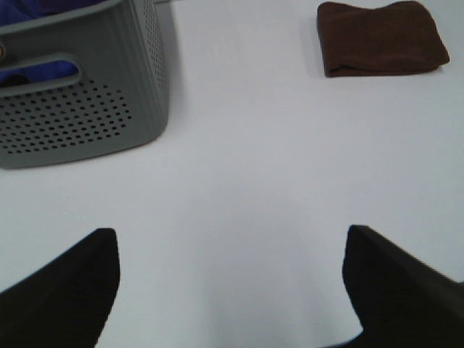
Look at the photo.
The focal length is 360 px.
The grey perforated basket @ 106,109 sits 12 inches from the gripper's fingertips.
